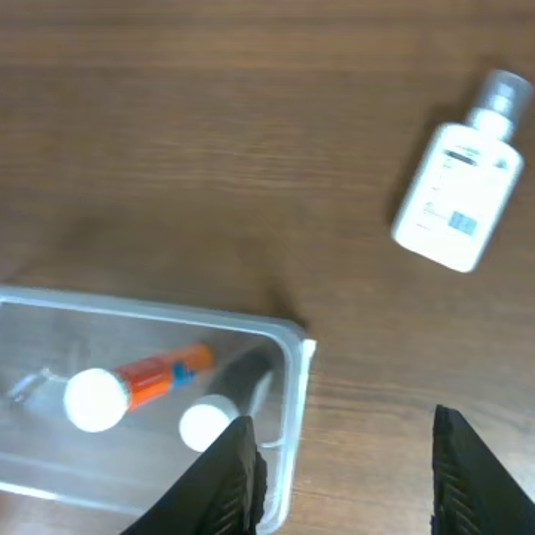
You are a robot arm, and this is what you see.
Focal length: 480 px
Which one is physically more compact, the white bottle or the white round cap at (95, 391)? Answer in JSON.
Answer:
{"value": "white round cap"}
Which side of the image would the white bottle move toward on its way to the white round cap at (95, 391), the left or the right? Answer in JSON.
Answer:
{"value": "left"}
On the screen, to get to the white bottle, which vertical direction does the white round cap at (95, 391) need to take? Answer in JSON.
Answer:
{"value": "up"}
